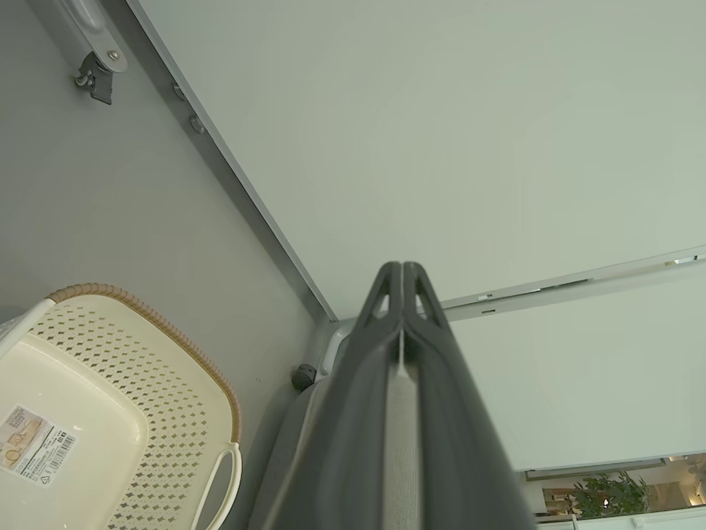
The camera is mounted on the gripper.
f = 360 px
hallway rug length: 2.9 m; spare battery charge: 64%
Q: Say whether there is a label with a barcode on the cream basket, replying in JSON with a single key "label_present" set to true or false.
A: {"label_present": true}
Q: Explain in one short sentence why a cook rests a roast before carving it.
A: Resting lets the juices settle back into the meat so that fewer run out when it is cut.
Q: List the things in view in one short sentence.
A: In view are a dark gripper, a cream basket with a label, large pale panels, a caster with a dark lever, and some green leaves.
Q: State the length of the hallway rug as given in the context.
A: 2.9 m
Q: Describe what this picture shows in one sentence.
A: A dark two-fingered gripper points toward large pale panels with metal edges, with a cream perforated plastic basket on the grey surface at the lower left.
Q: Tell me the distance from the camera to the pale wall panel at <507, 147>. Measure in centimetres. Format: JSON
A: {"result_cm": 63.7}
